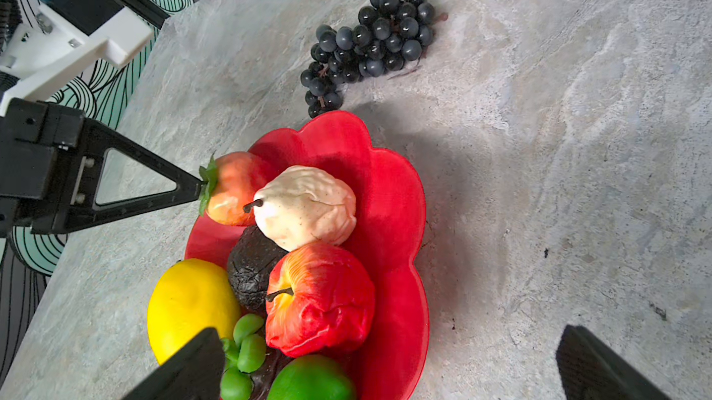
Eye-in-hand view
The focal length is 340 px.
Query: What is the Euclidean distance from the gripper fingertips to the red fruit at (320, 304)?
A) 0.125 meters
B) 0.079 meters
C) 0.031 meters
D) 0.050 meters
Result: A)
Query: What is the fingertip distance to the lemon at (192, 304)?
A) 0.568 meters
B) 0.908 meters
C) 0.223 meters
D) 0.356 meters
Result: C)
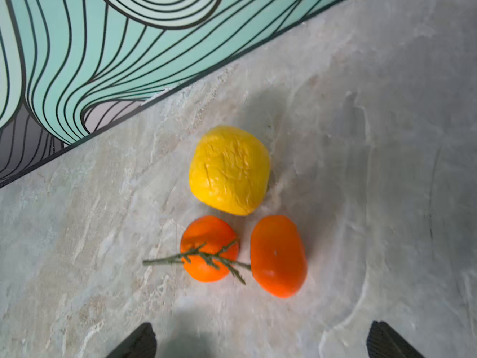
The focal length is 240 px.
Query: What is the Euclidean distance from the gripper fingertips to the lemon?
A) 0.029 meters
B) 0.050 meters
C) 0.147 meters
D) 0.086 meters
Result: D)
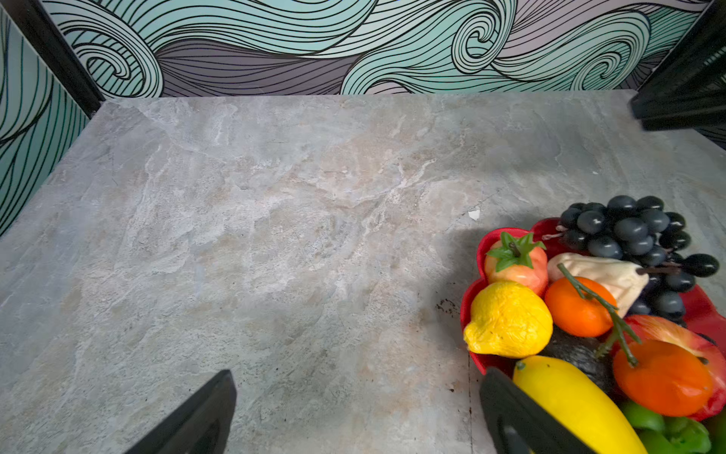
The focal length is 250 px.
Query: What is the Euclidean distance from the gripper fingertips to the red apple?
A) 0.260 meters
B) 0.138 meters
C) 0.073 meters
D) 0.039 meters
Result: A)
